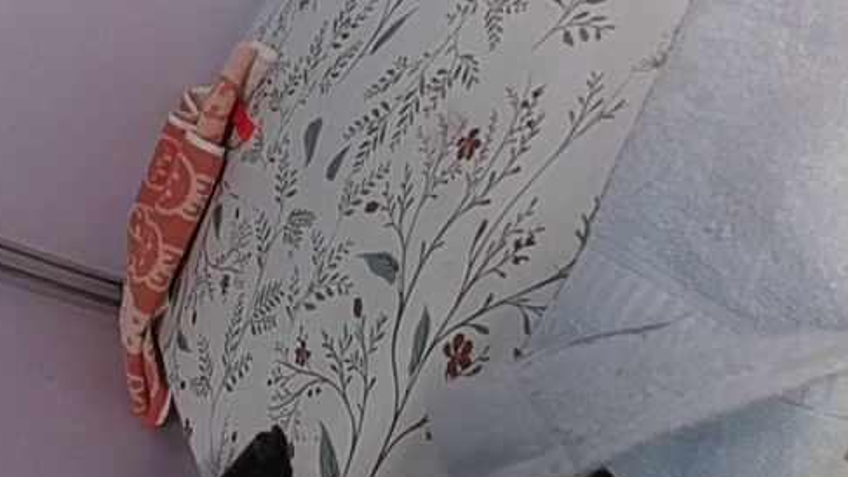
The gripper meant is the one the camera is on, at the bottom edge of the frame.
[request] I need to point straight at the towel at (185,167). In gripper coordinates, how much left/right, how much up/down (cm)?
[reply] left 17.2 centimetres, then down 10.0 centimetres
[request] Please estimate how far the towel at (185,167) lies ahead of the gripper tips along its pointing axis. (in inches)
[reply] 12.4 inches
